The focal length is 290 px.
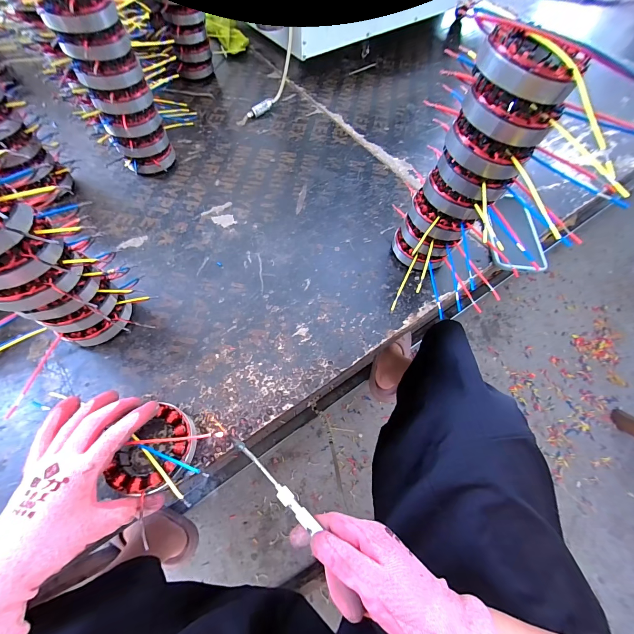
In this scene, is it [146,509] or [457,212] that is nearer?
[146,509]

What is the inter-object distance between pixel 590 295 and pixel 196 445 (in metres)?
1.407

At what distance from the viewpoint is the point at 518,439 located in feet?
1.013

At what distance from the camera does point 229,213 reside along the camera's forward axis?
49.8 cm

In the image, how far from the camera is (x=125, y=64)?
1.367 feet

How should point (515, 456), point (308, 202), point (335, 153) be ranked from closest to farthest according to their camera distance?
point (515, 456), point (308, 202), point (335, 153)

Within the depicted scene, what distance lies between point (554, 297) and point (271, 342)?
119.3cm

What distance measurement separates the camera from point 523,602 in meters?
0.277

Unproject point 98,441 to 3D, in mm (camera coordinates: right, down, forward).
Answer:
(-201, 115, 263)

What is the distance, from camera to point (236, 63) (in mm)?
756

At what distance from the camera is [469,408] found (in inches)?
13.45

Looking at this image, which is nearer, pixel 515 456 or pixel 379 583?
pixel 379 583

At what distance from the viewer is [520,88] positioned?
0.242 meters

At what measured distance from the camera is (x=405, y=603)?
20.7 centimetres

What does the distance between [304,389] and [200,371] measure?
0.135 m

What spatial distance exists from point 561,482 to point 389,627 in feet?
2.979

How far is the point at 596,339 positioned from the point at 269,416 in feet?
3.964

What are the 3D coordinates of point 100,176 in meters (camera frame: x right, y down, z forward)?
(-0.396, -0.256, 0.522)

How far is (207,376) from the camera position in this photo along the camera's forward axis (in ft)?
1.187

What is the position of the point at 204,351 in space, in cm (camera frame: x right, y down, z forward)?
(-14.8, 4.5, 37.8)

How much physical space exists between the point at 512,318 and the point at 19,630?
1.259 m

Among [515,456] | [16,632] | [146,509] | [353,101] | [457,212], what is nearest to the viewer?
[16,632]
